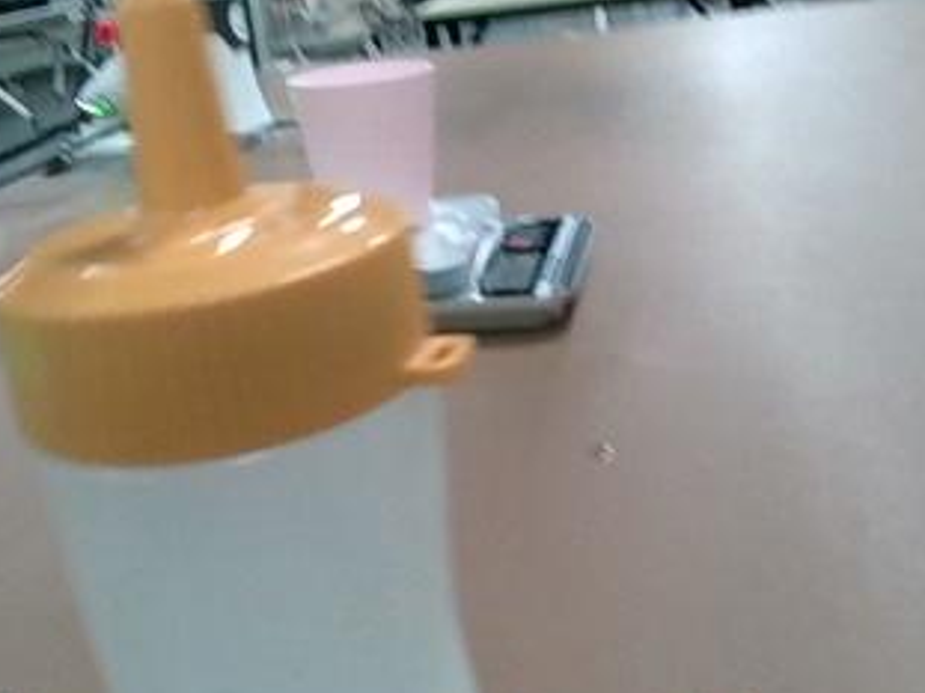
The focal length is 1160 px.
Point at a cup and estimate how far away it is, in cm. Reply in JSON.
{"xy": [364, 114], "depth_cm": 57.7}
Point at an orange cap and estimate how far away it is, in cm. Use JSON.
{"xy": [227, 319], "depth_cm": 11.9}
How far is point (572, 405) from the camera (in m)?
0.47
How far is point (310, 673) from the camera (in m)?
0.13
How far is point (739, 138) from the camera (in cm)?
91.4
